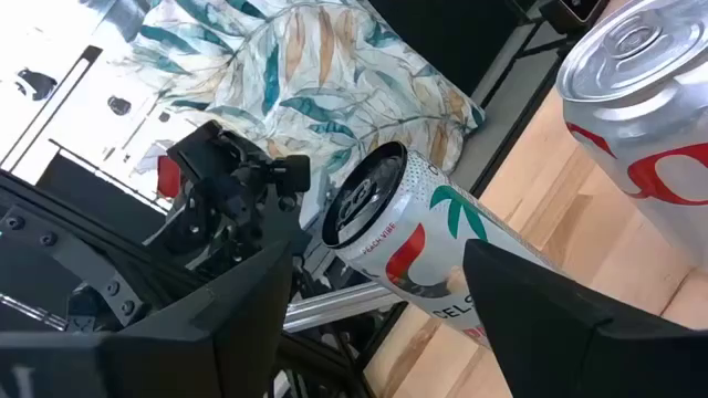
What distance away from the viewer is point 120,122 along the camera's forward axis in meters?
1.007

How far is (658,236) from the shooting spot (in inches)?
7.55

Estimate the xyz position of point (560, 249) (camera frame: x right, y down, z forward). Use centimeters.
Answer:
(14.0, 3.5, 24.0)

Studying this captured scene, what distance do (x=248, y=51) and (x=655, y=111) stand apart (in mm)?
969

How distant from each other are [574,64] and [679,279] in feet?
0.416

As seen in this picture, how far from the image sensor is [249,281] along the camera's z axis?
0.249ft

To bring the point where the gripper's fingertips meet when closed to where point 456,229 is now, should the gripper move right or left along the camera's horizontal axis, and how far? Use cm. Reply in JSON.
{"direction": "right", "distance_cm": 2.9}

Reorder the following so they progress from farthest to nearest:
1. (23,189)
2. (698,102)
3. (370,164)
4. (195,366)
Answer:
(23,189) > (370,164) > (698,102) > (195,366)

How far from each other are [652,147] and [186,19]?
3.681 ft

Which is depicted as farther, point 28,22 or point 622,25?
point 28,22

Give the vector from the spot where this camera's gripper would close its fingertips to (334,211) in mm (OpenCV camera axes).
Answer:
(-18, -12, 53)

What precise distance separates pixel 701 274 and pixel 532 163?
159 mm

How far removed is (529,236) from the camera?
0.268 m

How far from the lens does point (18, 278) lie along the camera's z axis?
90.7 centimetres

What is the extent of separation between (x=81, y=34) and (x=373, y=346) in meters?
1.126

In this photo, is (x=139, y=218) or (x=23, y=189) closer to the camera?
(x=23, y=189)

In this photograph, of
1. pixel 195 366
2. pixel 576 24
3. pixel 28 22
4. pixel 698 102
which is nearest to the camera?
pixel 195 366

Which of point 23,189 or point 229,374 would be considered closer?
point 229,374

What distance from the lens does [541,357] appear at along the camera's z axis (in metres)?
0.071

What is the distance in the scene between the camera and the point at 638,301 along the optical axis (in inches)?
7.15

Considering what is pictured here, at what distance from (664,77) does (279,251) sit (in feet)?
0.391

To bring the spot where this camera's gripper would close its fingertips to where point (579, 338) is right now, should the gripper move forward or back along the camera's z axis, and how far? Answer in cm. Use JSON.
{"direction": "back", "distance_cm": 4.8}

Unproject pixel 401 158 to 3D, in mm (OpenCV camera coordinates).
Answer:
(19, -15, 143)

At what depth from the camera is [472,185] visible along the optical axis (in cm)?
36.9

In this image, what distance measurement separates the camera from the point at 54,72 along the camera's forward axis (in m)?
0.951

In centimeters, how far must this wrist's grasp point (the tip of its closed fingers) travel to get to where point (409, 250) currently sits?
2.8

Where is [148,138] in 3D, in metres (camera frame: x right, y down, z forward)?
(-0.587, -0.169, 1.032)
